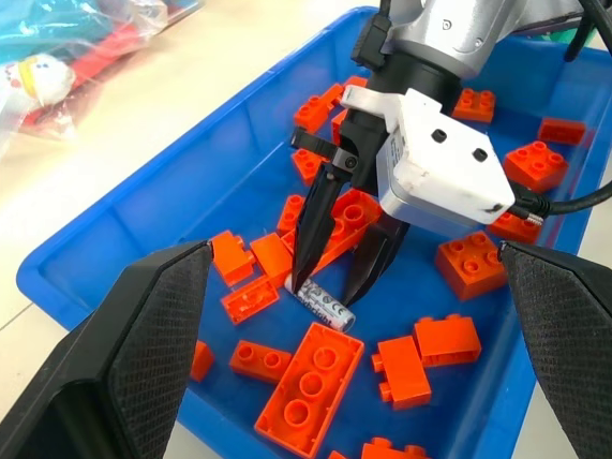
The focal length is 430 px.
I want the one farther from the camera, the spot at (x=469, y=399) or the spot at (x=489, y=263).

the spot at (x=489, y=263)

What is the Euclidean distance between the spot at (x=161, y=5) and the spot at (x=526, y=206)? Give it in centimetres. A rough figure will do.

46 centimeters

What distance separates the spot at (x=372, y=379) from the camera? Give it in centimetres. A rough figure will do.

21 centimeters

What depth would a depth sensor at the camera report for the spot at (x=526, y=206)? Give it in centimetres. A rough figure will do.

18 centimeters

